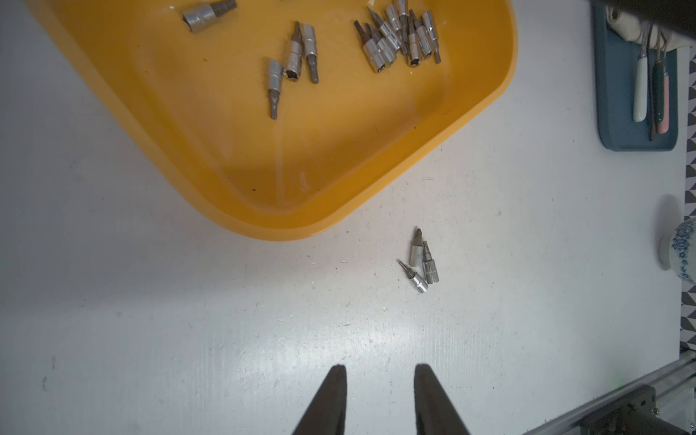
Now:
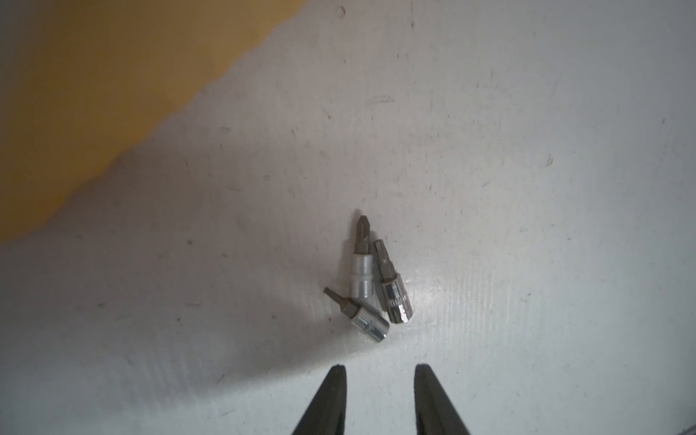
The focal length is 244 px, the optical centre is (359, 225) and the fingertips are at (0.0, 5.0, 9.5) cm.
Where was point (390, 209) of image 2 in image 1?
[429, 227]
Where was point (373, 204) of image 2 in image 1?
[422, 224]
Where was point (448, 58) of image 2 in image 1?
[454, 163]
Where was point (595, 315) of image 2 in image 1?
[528, 301]
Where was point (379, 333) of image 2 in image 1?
[422, 289]
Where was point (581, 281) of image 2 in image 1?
[519, 279]
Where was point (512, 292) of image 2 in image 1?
[484, 280]
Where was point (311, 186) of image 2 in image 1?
[397, 212]
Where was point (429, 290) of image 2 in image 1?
[445, 271]
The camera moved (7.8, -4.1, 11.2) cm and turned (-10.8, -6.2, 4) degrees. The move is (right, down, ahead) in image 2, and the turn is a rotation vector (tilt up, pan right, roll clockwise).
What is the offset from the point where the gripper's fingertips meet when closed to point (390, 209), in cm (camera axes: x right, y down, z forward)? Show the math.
Same point in image 1: (429, 227)
Lens distortion: small
With the camera's turn undone = (429, 227) rotated by (10.8, 6.2, -4) degrees = (459, 173)
Disparity in x = 459 - 390 = 69 px
Pixels from centre = 459 - 359 = 100 px
Depth = (focal length * move right - pixels from centre * move ahead) / disparity = (244 * 7.8 - 100 * 11.2) / 69 = (1903.2 - 1120) / 69 = 783.2 / 69 = 11.4 cm
Right of the camera = (x - centre x) * depth / focal length = (390 - 359) * 11.4 / 244 = 1.4 cm
Down from the camera = (y - centre y) * depth / focal length = (209 - 225) * 11.4 / 244 = -0.7 cm
From the fingertips = (right, down, depth) - fingertips = (1.4, -0.7, 11.4) - (0.0, 5.0, 9.5) = (1.4, -5.7, 1.9) cm
Between the fingers? no
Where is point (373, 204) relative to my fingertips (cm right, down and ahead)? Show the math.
Same point in image 1: (422, 224)
Lens distortion: small
With the camera's turn undone = (422, 224) rotated by (10.8, 6.2, -4) degrees = (451, 171)
Disparity in x = 451 - 373 = 78 px
Pixels from centre = 451 - 359 = 92 px
Depth = (focal length * move right - pixels from centre * move ahead) / disparity = (244 * 7.8 - 92 * 11.2) / 78 = (1903.2 - 1030.4) / 78 = 872.8 / 78 = 11.2 cm
Right of the camera = (x - centre x) * depth / focal length = (373 - 359) * 11.2 / 244 = 0.6 cm
Down from the camera = (y - centre y) * depth / focal length = (204 - 225) * 11.2 / 244 = -1.0 cm
From the fingertips = (right, down, depth) - fingertips = (0.6, -1.0, 11.2) - (0.0, 5.0, 9.5) = (0.6, -6.0, 1.7) cm
Between the fingers? no
